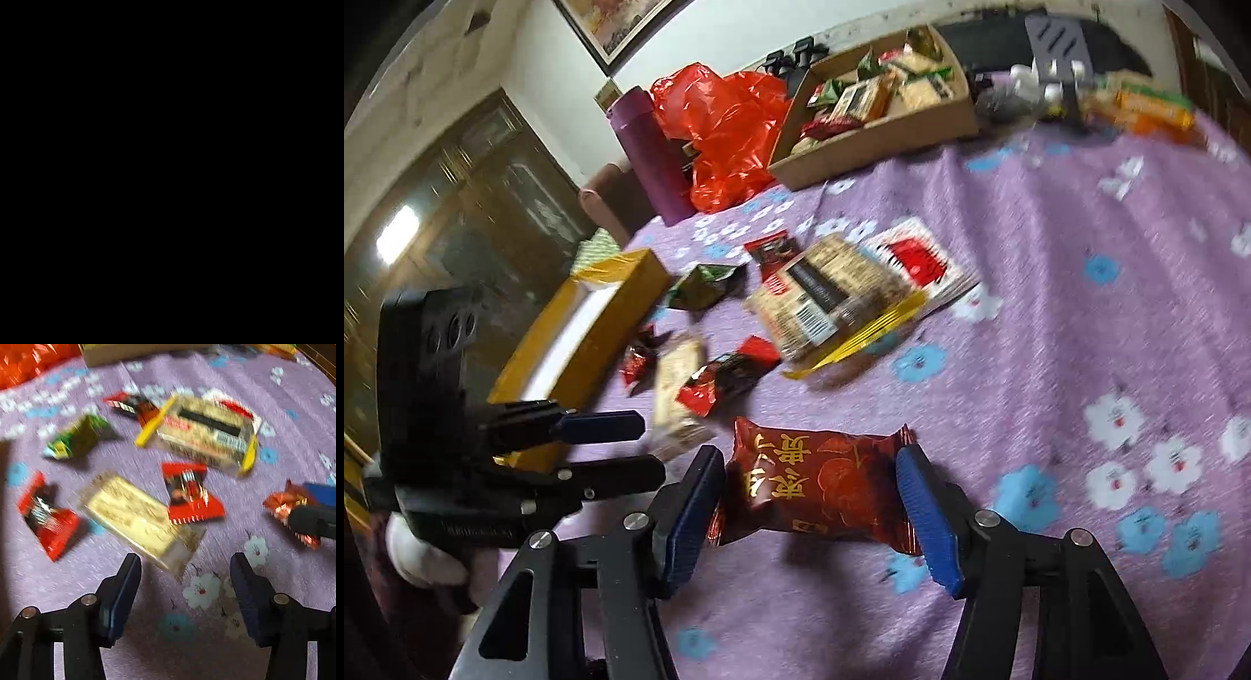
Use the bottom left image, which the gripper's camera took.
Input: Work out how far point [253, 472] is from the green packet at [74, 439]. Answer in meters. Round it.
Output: 0.15
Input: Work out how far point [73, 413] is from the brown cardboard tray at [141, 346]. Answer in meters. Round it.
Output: 0.13
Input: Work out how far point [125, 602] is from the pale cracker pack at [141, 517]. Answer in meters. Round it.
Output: 0.06
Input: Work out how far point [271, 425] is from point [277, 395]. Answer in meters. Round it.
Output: 0.08
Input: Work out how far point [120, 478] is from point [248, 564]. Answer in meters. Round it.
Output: 0.11
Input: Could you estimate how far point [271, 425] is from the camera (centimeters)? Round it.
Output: 21
